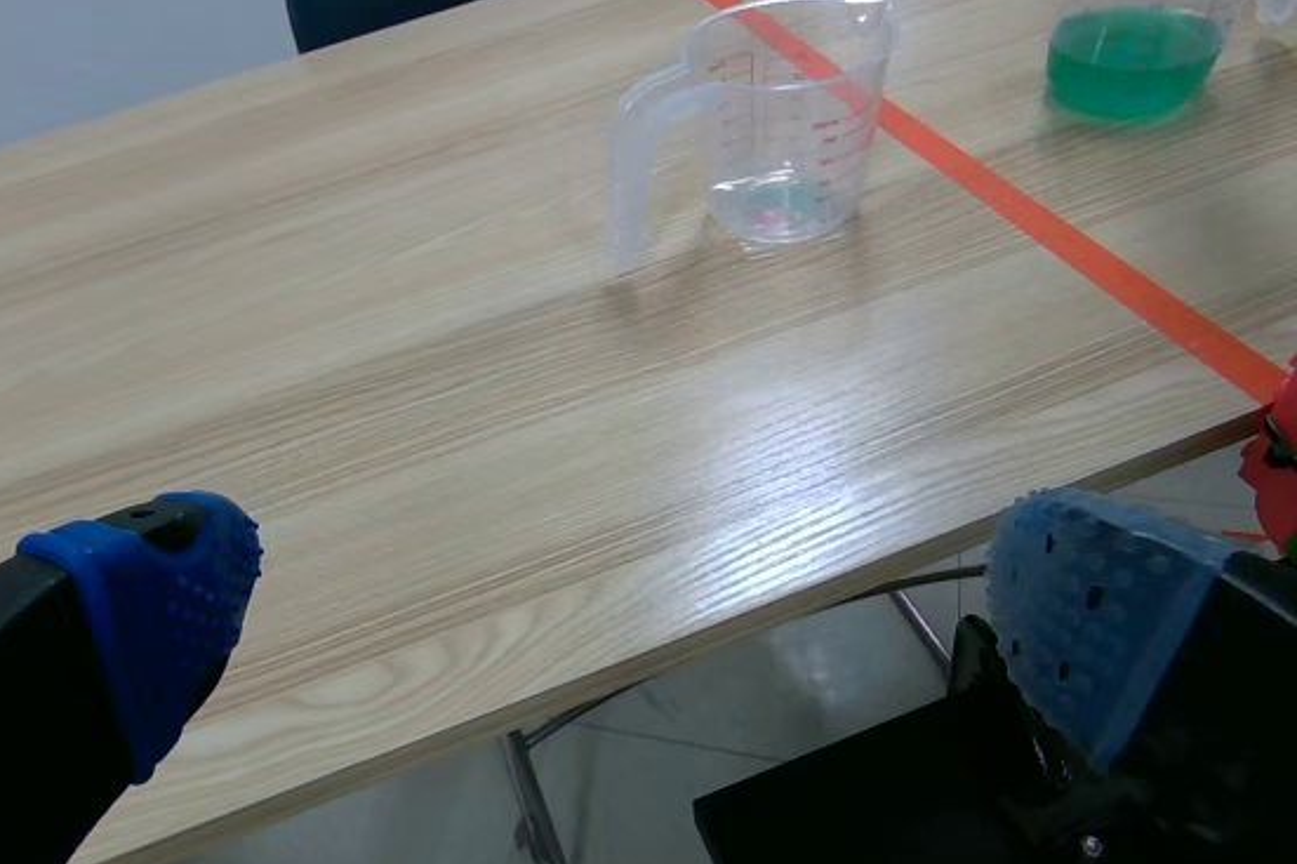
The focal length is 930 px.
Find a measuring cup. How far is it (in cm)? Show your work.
Location: (761, 55)
Edge pixels: (732, 10), (771, 244)
Size in the image = sqrt((771 - 732)^2 + (244 - 10)^2) = 237 px
Real size ≈ 11.1 cm
Depth = focal length * real size / size in the image = 930 * 11.1 / 237 = 43.6 cm
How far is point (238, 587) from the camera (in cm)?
10.7
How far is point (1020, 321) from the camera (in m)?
0.385
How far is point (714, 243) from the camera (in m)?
0.455
